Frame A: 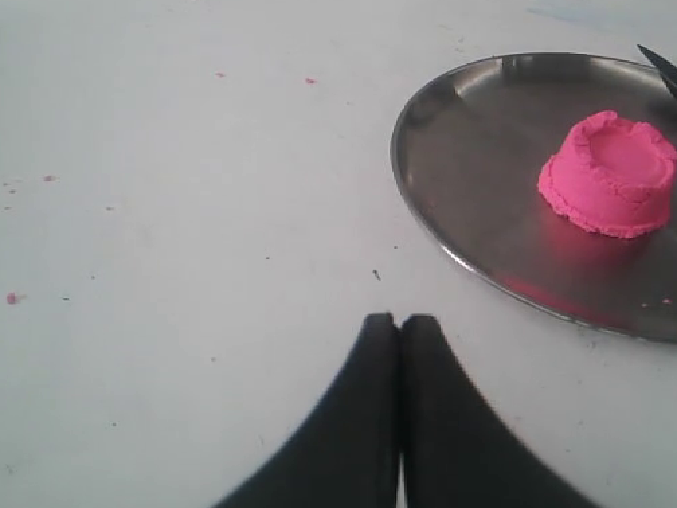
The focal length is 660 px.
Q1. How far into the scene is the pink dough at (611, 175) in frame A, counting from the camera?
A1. About 34.8 centimeters.

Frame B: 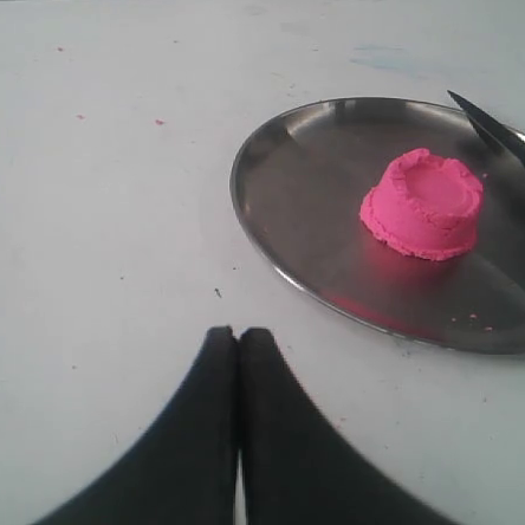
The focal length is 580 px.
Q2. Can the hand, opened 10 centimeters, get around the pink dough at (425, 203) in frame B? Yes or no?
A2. yes

